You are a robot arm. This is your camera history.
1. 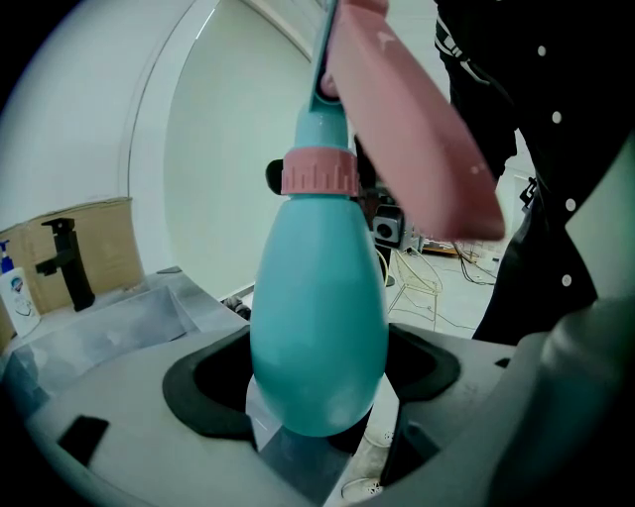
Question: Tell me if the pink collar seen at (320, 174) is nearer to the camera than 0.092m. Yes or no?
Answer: yes

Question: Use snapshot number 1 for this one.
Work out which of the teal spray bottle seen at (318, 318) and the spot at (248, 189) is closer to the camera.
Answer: teal spray bottle seen at (318, 318)

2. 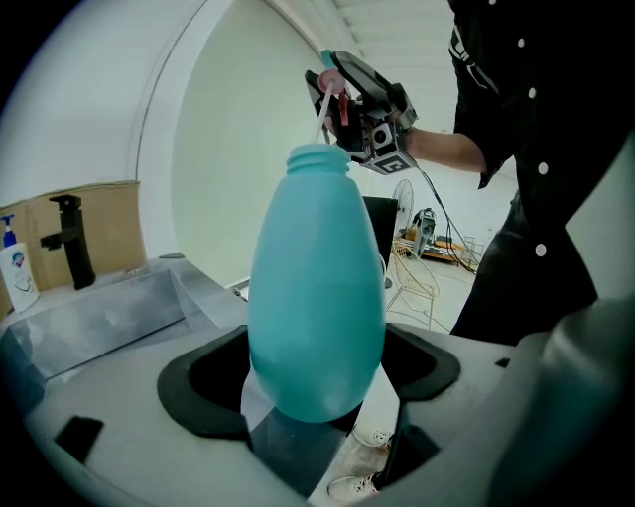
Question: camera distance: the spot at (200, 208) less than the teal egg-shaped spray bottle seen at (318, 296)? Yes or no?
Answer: no

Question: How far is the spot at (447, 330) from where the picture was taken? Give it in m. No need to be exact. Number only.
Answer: 1.14

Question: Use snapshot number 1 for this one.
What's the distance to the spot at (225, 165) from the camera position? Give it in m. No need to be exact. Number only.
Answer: 0.60

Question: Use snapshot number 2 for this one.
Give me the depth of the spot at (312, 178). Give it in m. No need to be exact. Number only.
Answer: 0.07

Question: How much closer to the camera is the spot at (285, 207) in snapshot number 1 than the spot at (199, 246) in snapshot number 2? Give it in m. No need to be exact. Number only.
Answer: 0.51

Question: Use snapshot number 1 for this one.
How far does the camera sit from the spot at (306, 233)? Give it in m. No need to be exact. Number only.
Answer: 0.06

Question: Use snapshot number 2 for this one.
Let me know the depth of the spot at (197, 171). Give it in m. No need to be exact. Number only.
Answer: 0.49

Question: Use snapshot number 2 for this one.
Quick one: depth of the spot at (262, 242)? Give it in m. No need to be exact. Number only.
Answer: 0.08

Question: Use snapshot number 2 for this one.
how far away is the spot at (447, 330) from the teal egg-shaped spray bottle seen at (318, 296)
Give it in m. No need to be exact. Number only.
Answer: 1.87

